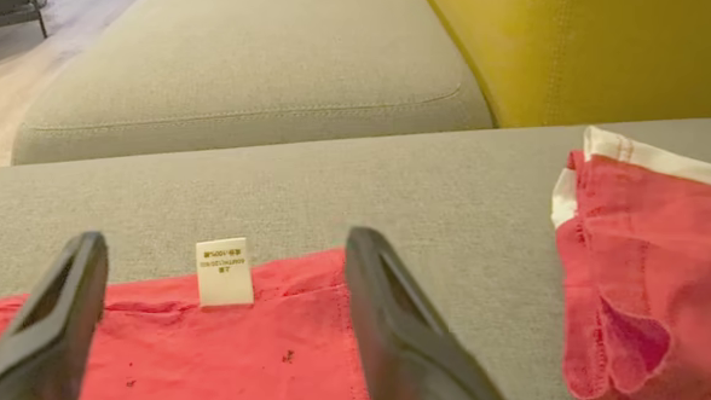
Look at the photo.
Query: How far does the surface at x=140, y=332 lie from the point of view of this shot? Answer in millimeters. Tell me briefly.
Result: In this image, the depth of the surface at x=140, y=332 is roughly 270 millimetres.
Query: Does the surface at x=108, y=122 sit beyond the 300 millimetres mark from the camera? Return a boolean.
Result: True
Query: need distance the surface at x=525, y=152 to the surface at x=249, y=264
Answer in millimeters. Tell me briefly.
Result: distance from the surface at x=525, y=152 to the surface at x=249, y=264 is roughly 195 millimetres
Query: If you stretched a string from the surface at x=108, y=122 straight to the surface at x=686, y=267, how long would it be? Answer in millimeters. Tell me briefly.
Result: The surface at x=686, y=267 lies at a distance from the surface at x=108, y=122 of about 558 millimetres.
